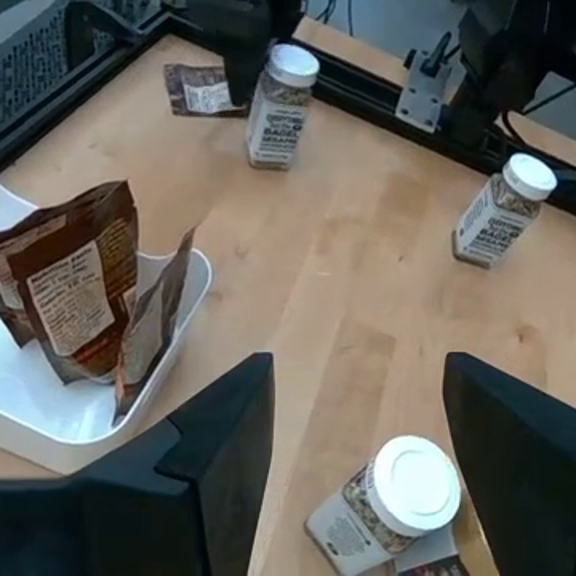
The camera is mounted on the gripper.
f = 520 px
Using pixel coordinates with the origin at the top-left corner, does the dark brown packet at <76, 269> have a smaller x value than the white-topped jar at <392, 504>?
yes
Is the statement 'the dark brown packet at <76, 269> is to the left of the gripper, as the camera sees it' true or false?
true
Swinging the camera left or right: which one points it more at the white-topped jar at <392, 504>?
right
